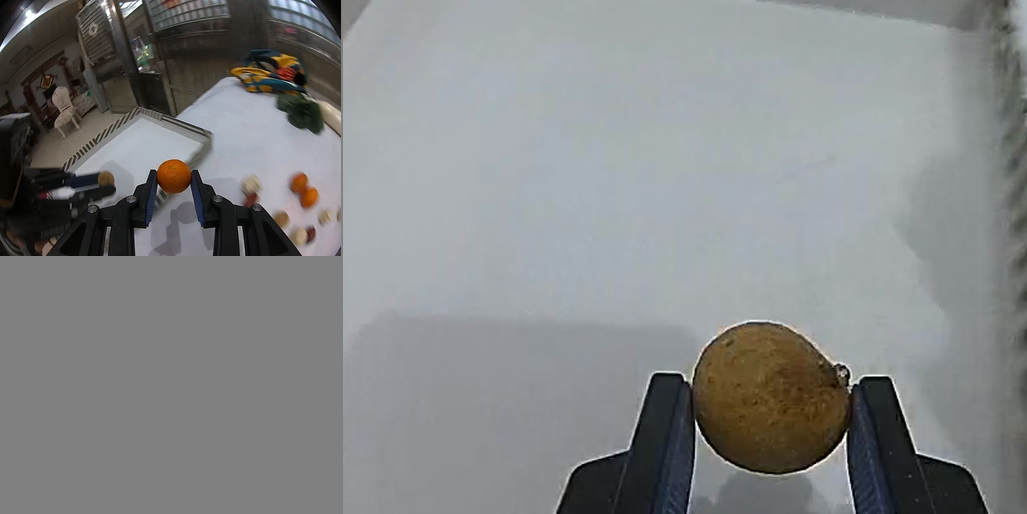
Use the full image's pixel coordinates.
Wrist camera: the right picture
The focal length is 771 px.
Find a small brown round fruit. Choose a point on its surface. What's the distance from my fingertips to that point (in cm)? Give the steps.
Where the fingertips would meet: pixel (765, 421), depth ≈ 13.1 cm
Small brown round fruit: pixel (771, 414), depth ≈ 11.4 cm
Ahead = object depth - fingertip depth = 11.4 - 13.1 = -1.7 cm
Right of the fingertips ≈ 0.1 cm
Down from the fingertips ≈ -0.5 cm
Straight-line distance = sqrt(ahead^2 + right^2 + down^2) = sqrt((-1.7)^2 + 0.1^2 + (-0.5)^2) = 1.8 cm
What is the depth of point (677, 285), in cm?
19.4
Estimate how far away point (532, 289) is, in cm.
18.9
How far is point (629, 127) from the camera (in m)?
0.22
